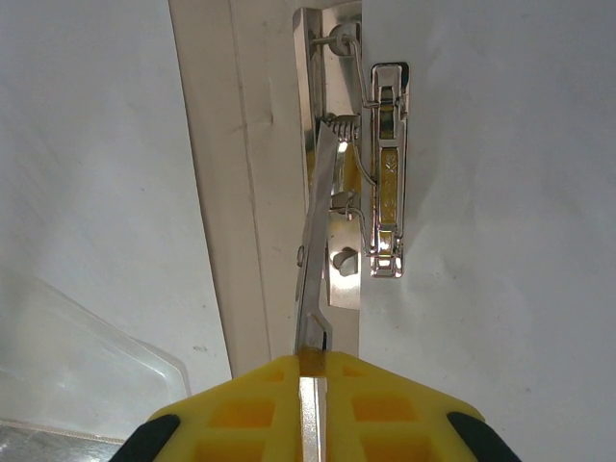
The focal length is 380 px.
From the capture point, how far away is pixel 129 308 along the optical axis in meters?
0.166

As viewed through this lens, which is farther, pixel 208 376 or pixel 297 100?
pixel 208 376

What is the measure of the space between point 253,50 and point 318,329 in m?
0.083

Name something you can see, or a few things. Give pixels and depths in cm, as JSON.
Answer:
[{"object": "metal clip", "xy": [318, 241], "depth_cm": 10.6}]

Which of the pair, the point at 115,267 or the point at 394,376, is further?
the point at 115,267

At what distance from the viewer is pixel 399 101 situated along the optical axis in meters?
0.109

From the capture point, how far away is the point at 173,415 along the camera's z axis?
0.064 meters

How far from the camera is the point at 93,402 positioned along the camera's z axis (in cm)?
20.0

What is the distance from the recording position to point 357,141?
11.4 centimetres

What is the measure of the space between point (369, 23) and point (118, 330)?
163 millimetres

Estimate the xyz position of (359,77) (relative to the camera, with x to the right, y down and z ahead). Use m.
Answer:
(0.014, -0.044, 0.107)

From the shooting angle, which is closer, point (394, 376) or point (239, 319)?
point (394, 376)

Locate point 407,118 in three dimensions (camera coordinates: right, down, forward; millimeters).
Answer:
(30, -34, 113)

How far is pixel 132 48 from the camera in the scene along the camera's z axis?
0.391 ft

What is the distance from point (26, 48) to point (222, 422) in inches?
5.43

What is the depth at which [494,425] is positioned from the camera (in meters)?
0.157

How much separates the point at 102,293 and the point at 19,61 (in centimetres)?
9.4

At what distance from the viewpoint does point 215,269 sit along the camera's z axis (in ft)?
0.488
